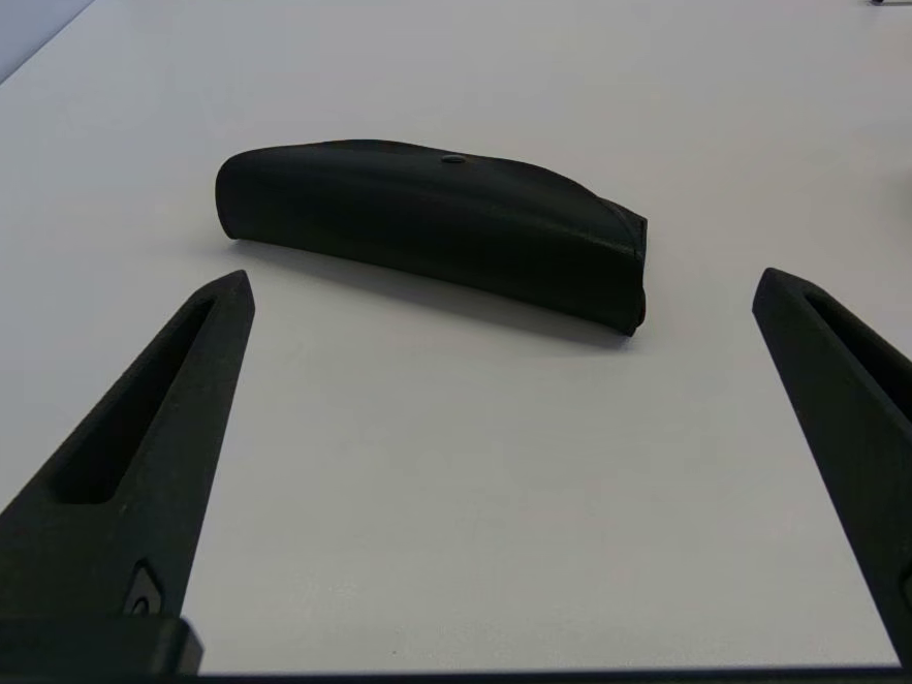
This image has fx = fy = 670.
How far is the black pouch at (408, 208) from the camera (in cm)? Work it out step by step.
Real size: about 17.4 cm
Edge pixels: (224, 162), (645, 267)
Size in pixels = sqrt((645 - 224)^2 + (267 - 162)^2) = 434 px
Distance = focal length * real size / size in pixels = 670 * 17.4 / 434 = 26.9 cm
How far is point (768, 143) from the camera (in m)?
0.355
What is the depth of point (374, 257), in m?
0.271
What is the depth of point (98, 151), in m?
0.370
